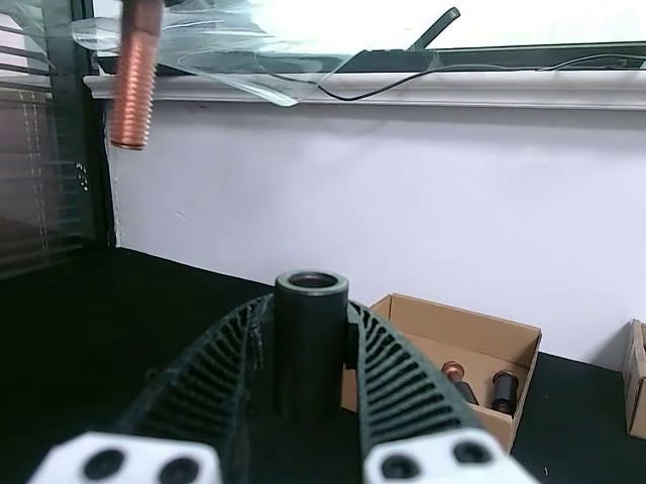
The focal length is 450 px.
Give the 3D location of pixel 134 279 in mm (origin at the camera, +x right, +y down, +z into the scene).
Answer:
(-272, 51, 622)

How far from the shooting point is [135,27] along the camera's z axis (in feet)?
0.40

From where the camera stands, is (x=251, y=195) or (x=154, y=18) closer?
(x=154, y=18)

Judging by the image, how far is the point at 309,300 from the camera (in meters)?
0.11

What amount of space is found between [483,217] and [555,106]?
0.12m

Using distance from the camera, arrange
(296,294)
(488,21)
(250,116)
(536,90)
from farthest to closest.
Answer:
(250,116), (488,21), (536,90), (296,294)

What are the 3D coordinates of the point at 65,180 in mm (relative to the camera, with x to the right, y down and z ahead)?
(-396, -90, 671)

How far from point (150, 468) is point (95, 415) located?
340 mm

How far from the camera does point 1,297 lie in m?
0.56

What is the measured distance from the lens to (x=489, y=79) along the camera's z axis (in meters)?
0.40

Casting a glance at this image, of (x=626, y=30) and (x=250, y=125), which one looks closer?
(x=626, y=30)

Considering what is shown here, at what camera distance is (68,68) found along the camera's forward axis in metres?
0.64

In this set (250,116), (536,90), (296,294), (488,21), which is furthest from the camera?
(250,116)

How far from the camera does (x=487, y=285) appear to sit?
47.4 centimetres

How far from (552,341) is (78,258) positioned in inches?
25.98

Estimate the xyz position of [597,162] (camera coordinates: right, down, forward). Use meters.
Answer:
(0.231, -0.070, 0.402)

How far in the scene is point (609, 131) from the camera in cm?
39.3

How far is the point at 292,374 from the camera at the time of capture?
0.12m

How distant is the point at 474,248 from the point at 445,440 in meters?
0.41

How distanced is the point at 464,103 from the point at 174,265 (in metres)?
0.47

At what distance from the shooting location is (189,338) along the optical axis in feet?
1.55

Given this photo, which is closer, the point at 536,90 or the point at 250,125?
the point at 536,90

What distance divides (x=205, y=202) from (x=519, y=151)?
406 mm
